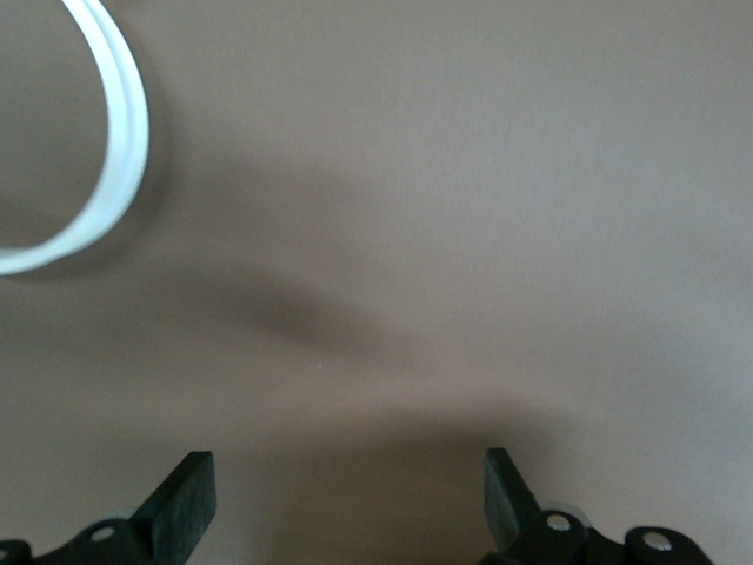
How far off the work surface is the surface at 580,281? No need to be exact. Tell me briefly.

Measured up from the work surface, the surface at 580,281 is at 0 centimeters.

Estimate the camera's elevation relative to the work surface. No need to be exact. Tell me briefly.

The camera is 25 centimeters above the work surface.

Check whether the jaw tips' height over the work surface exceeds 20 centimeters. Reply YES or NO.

NO

